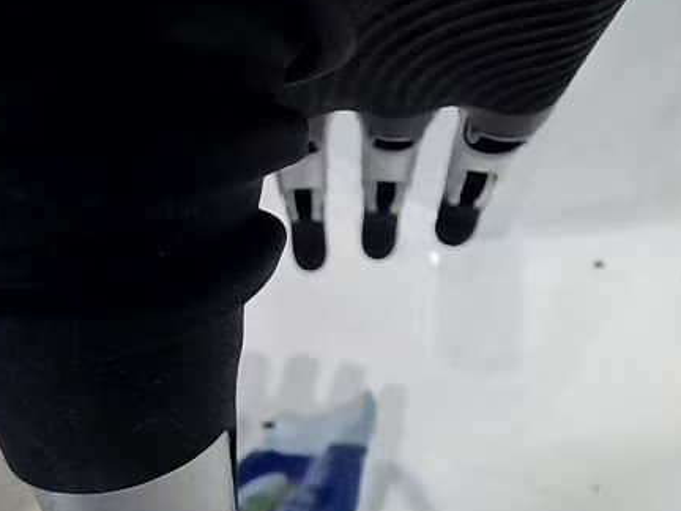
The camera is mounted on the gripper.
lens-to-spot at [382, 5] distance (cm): 6.4
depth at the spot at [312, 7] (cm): 5.1
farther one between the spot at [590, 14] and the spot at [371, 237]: spot at [371, 237]
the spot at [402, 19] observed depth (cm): 6.6
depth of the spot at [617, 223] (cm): 27.9
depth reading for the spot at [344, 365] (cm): 25.9
